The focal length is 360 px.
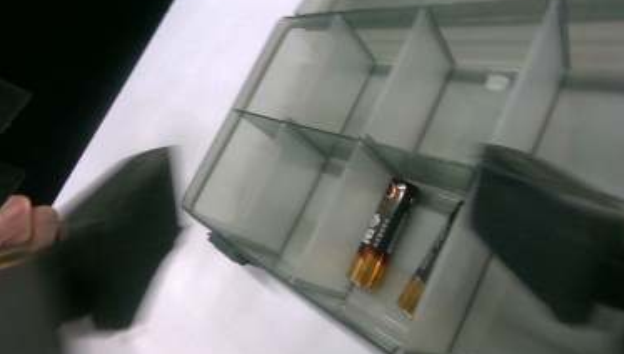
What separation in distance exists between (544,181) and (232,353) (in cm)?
18.0

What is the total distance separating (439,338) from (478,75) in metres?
0.120

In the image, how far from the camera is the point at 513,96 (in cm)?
11.9

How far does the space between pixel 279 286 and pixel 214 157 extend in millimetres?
81

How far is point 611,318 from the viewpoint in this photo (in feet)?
0.372

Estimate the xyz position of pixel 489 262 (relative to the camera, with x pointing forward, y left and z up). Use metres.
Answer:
(0.142, -0.068, -0.033)

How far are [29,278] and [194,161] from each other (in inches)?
9.43

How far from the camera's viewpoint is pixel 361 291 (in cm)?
16.6

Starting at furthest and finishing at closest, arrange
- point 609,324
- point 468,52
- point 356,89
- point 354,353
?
point 356,89
point 468,52
point 354,353
point 609,324

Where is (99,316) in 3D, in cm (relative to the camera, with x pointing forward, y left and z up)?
(7.2, 4.3, -2.8)

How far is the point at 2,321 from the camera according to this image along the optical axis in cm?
5.6

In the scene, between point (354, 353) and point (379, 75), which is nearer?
point (354, 353)

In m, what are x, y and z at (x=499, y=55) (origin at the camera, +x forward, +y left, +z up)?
(0.172, -0.088, 0.057)

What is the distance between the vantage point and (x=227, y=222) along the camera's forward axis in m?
0.224

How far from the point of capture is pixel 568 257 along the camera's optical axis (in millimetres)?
65

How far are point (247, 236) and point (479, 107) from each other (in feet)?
0.413

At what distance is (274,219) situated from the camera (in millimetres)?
191

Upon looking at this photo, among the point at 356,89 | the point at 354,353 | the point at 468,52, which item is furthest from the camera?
the point at 356,89

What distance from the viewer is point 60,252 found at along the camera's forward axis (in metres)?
0.066

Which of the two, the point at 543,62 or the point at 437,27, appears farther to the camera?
the point at 437,27

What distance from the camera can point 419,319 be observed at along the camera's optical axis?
110 mm

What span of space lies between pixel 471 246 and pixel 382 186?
0.049 metres

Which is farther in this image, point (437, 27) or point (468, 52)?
point (468, 52)
